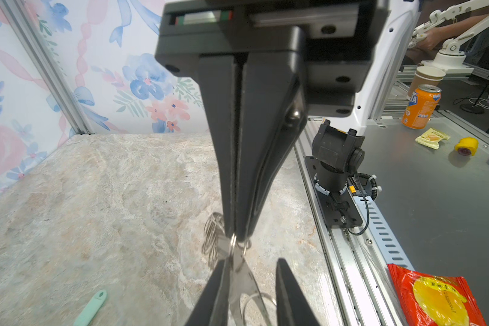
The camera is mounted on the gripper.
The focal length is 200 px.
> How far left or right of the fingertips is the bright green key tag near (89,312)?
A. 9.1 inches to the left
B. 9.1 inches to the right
A
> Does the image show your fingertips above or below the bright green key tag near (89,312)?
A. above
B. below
A
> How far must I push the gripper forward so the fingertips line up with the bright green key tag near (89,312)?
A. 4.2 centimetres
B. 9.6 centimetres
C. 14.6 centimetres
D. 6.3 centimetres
B
